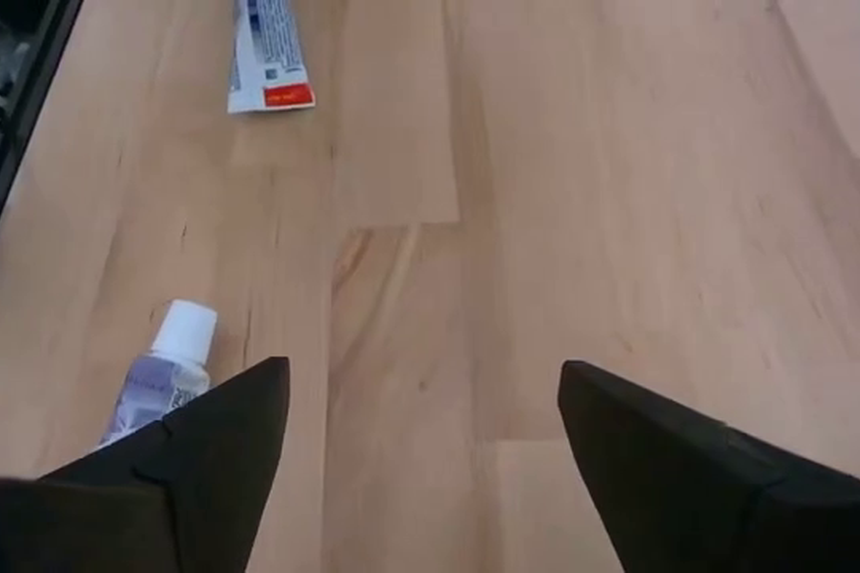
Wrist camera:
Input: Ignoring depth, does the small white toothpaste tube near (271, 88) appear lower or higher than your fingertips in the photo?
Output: higher
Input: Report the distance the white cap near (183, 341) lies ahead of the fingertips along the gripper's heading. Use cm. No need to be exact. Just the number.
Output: 5
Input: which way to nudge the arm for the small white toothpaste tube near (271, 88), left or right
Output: left
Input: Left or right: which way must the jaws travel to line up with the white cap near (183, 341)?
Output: left
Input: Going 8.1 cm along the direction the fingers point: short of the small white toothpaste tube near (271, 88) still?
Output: yes
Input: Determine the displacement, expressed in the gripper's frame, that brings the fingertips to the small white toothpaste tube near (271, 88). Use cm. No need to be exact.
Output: 6 to the left, 6 up, 14 forward
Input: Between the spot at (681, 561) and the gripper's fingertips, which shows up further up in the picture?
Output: the gripper's fingertips
